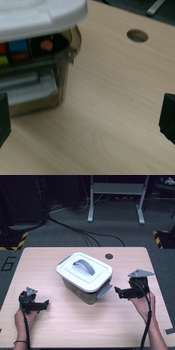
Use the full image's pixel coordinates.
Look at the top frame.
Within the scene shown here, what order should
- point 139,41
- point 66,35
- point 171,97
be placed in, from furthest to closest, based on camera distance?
point 139,41
point 66,35
point 171,97

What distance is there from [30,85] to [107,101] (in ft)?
0.49

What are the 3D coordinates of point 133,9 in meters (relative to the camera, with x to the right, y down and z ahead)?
(0.459, -0.786, 1.638)

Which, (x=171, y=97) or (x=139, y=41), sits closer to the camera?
(x=171, y=97)

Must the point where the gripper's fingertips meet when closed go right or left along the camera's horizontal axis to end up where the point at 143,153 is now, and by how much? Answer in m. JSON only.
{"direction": "right", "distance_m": 0.081}

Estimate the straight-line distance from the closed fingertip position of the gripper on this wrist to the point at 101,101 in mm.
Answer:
163

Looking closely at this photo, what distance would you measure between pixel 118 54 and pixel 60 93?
17.1 centimetres

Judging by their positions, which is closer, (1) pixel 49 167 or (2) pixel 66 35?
(2) pixel 66 35

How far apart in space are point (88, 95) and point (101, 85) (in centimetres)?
3.2

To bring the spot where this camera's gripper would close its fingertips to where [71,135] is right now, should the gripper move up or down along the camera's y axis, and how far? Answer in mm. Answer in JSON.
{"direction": "down", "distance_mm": 66}

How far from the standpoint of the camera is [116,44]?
36.0cm

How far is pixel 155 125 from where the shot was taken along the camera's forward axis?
0.26 m

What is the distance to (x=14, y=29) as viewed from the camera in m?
0.11

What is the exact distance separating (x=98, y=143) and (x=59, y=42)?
15.2 cm

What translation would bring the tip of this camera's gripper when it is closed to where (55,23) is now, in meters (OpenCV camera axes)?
(-0.020, -0.055, 0.004)

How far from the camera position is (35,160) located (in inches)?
8.31

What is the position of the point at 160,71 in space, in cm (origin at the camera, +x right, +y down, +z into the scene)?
(13.9, -3.0, 32.2)

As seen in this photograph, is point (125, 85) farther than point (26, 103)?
Yes

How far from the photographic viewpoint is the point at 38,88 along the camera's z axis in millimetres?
162

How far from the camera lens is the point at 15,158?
0.687 ft

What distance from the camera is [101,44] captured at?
354 millimetres

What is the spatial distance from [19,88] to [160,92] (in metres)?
0.24

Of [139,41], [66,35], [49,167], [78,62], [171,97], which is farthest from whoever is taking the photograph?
[139,41]

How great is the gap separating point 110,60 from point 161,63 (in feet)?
0.33

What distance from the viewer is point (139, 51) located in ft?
1.15

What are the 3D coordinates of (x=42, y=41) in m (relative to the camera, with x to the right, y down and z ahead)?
(-0.047, -0.049, 0.162)

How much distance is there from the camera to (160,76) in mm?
314
